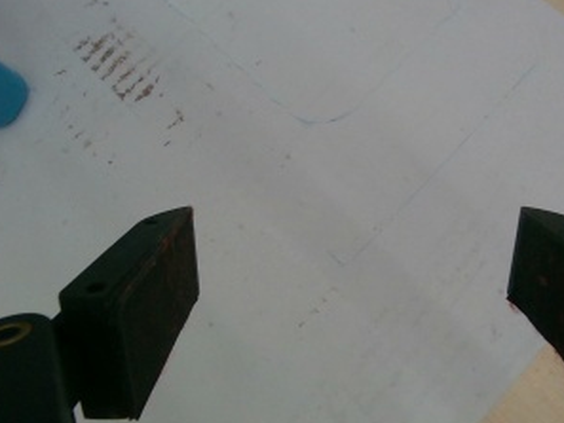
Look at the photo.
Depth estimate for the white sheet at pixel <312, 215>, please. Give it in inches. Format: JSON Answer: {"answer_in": 11.4}
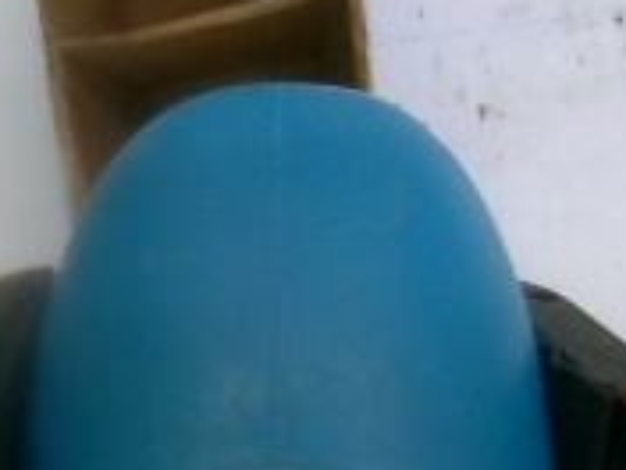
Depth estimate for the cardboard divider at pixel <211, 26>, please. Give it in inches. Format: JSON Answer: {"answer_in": 9.6}
